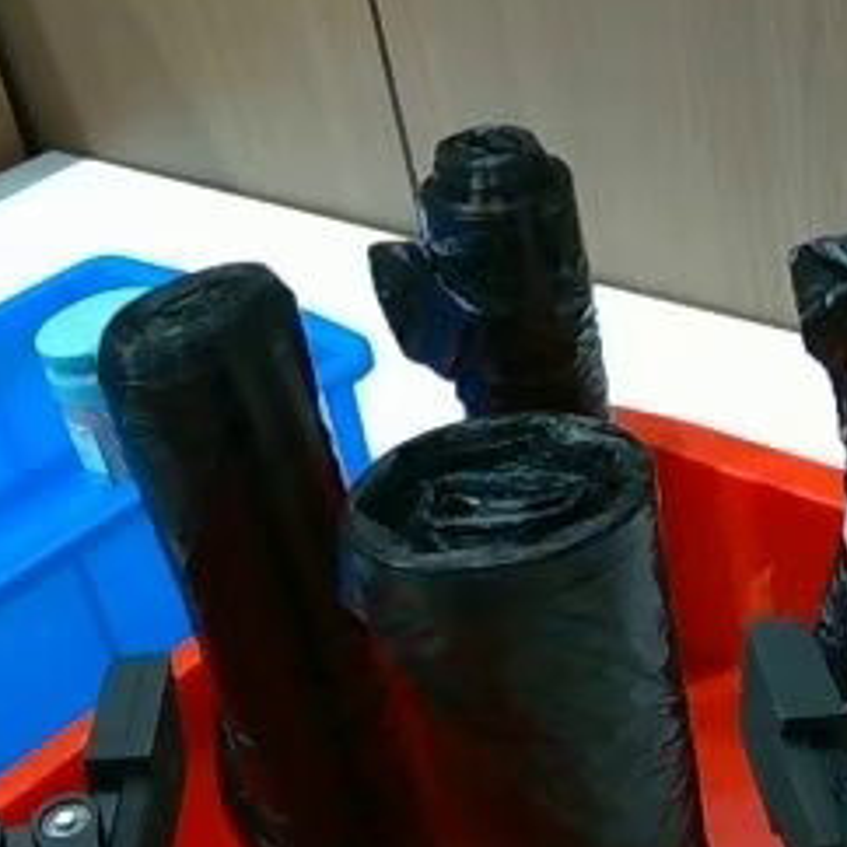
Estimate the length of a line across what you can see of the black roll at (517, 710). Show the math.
Physical span ≈ 4.3 cm
Endpoints: (405, 728), (682, 684)
Span in pixels = √((682 − 405)² + (728 − 684)²) = 280 px
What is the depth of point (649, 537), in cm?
20.0
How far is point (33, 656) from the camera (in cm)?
38.8
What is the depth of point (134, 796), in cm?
14.2
